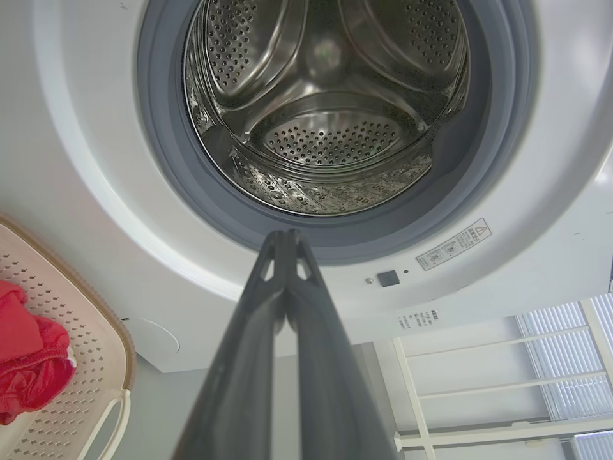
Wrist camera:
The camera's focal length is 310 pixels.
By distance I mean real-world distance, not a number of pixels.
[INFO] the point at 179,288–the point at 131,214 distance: 11 cm
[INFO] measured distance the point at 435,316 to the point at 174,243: 34 cm
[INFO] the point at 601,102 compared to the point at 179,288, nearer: the point at 601,102
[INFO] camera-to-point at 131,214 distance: 36 cm
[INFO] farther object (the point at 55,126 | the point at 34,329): the point at 34,329
